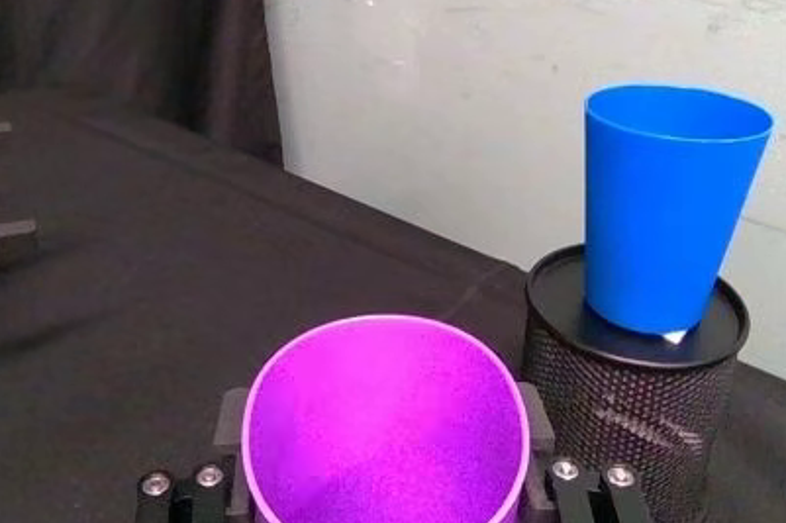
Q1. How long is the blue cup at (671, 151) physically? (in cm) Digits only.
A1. 9.4

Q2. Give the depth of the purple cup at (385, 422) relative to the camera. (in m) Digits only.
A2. 0.171

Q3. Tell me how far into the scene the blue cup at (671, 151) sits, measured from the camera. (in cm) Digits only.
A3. 25.0

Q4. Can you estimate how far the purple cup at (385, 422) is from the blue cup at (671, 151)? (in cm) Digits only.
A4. 14.1

